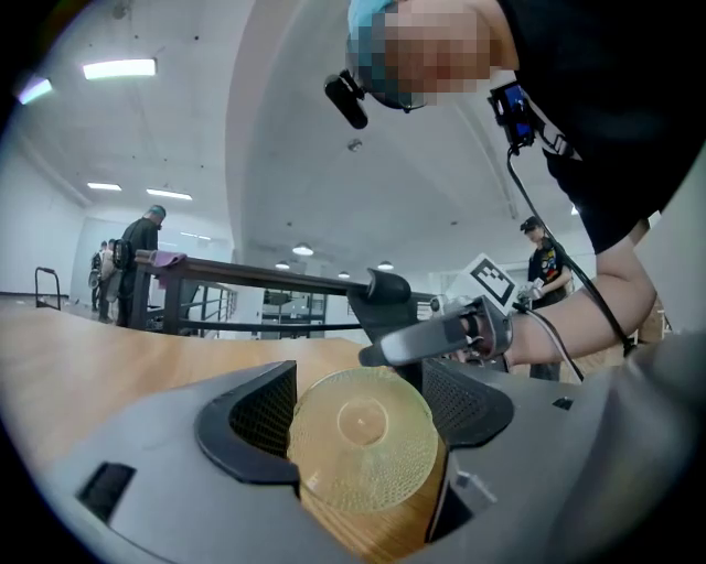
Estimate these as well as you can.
Query: How much more depth does the spot at (313, 203) have than the spot at (341, 357)?
Result: 3.26m.
Query: How far is it from the spot at (413, 183) over to the spot at (313, 203)?
Result: It comes to 2.28m.
Query: Does the spot at (310, 153) lie farther from the camera than the spot at (374, 187)?
Result: no
Query: Report the depth value at the spot at (502, 231).
Result: About 3.91m from the camera.
Query: What distance is the spot at (261, 214) from the camera at?
Result: The camera is 3.93m from the spot at (261, 214).
Query: From this vantage point, how far off is the spot at (413, 183)?
Result: The camera is 3.00m from the spot at (413, 183).
